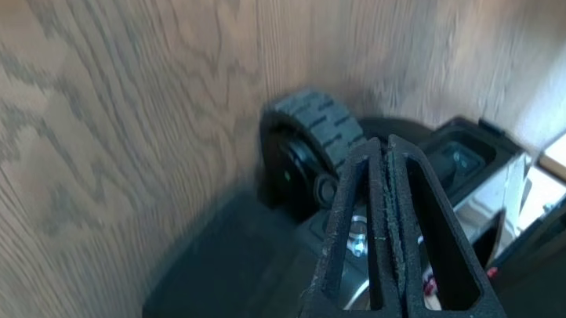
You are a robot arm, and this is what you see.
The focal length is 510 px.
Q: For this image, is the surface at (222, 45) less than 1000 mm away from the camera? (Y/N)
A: Y
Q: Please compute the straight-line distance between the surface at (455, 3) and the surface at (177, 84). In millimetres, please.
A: roughly 449 mm
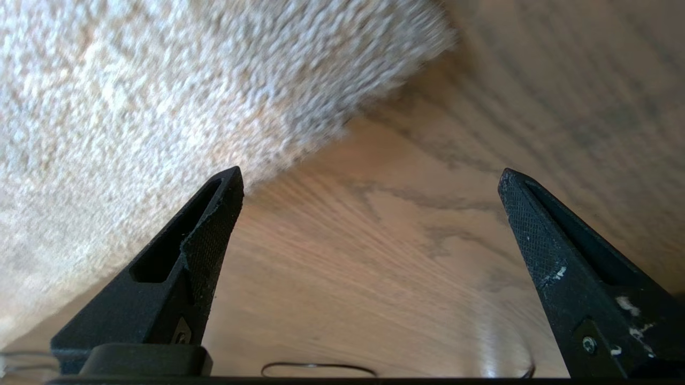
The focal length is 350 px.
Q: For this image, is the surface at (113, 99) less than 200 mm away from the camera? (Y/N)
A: Y
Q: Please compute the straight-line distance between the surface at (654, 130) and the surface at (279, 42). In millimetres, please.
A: roughly 187 mm
